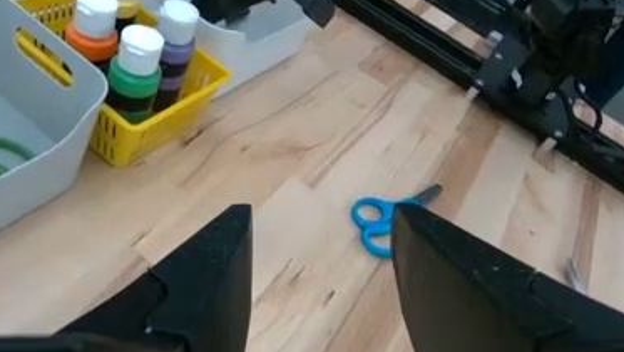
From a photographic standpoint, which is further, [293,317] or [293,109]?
[293,109]

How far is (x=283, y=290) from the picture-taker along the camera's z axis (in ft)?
1.228

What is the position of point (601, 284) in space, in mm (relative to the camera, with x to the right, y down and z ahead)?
(266, 99, 521)

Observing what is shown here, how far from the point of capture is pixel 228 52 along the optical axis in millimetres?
433

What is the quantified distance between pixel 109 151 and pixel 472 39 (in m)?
0.591

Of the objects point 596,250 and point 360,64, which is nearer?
point 596,250

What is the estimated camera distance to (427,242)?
0.089m

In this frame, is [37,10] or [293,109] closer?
[37,10]

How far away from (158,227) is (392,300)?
0.581 feet

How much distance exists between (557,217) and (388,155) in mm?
191

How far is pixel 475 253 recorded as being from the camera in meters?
0.084

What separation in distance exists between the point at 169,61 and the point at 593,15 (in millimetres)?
455

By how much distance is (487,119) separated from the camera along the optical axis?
0.656 meters

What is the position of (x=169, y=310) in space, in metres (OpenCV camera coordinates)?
(-0.017, 0.016, 0.064)

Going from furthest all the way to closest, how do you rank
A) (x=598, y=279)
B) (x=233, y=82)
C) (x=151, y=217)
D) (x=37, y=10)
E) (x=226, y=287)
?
(x=598, y=279), (x=233, y=82), (x=37, y=10), (x=151, y=217), (x=226, y=287)

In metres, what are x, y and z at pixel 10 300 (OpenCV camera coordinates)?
(-0.167, 0.069, 0.295)

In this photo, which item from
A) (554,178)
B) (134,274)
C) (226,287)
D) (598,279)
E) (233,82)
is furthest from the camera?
(554,178)

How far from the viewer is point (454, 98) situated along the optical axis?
66.1 centimetres

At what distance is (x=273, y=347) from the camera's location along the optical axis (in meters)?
0.343

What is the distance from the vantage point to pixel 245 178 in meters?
0.432

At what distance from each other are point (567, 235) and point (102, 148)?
0.444 m

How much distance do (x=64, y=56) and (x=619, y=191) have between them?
62.1 centimetres

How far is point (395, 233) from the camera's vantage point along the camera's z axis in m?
0.107
